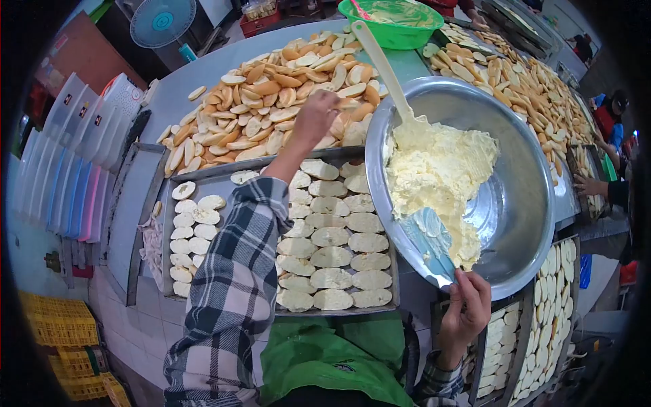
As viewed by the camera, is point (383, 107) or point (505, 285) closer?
point (505, 285)

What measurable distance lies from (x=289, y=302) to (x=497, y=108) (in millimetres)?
694

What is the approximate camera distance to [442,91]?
1.222ft

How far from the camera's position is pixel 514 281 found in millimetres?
237

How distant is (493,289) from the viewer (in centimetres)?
24.9

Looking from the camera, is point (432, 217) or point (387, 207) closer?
point (432, 217)

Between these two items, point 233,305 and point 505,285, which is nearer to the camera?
point 233,305

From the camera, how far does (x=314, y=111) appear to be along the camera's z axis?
0.345 m

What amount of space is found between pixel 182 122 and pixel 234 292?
72.2 cm

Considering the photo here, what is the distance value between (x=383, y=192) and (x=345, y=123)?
0.293 metres

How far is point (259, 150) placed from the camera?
0.510 metres

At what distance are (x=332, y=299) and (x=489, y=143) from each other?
0.559m

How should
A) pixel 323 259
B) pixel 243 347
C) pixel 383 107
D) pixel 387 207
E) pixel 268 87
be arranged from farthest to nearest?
pixel 268 87 > pixel 323 259 > pixel 383 107 > pixel 387 207 > pixel 243 347

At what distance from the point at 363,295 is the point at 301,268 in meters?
0.145

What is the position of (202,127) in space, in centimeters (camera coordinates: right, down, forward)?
(-39.8, -25.8, 54.8)

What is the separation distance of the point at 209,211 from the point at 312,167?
30.0 cm

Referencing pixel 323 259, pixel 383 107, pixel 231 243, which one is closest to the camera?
pixel 231 243

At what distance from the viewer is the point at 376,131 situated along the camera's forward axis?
356 mm

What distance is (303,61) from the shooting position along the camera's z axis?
21.51 inches

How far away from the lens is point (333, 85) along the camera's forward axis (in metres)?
0.547

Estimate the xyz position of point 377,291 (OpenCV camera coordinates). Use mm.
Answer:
(107, 178, 408)

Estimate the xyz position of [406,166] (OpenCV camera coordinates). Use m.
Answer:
(0.177, -0.092, 0.437)

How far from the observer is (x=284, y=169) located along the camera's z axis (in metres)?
0.335
